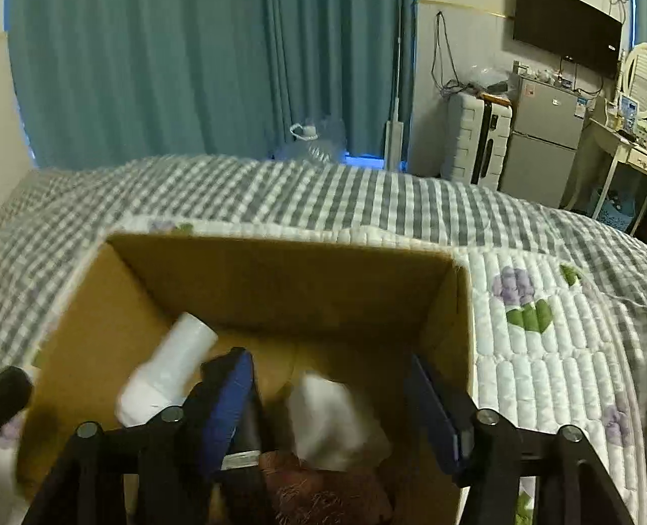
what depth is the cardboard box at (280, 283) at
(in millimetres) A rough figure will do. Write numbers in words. one hundred eighty-one millimetres
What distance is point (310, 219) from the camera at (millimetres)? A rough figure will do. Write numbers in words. three hundred twenty-eight millimetres
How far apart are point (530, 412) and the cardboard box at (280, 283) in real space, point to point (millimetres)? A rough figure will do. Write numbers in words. one hundred ninety-seven millimetres
